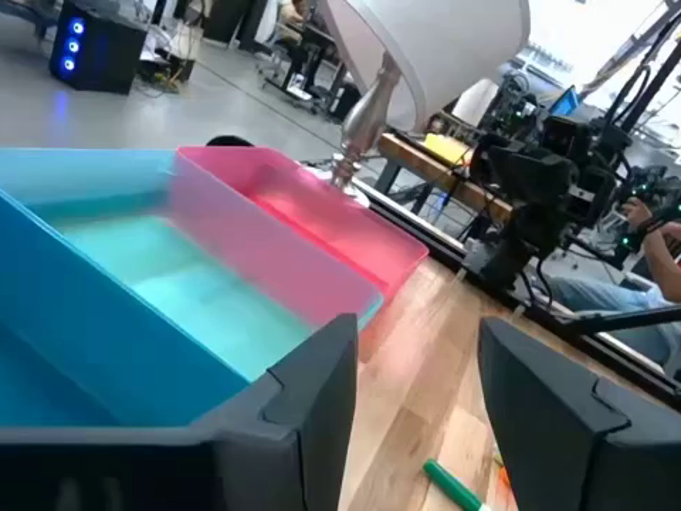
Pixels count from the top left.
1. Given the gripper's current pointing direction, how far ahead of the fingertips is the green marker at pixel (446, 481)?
155 millimeters
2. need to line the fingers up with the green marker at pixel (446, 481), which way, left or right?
right
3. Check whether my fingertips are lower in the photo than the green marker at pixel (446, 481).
no
